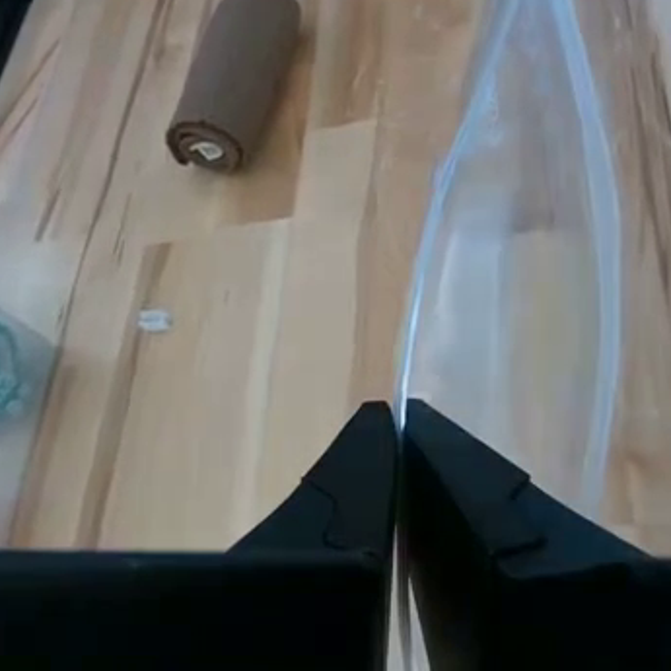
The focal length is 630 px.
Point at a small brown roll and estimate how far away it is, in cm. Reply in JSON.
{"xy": [247, 45], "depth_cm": 32.9}
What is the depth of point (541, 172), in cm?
26.8
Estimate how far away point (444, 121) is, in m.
0.300
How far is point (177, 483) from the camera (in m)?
0.268
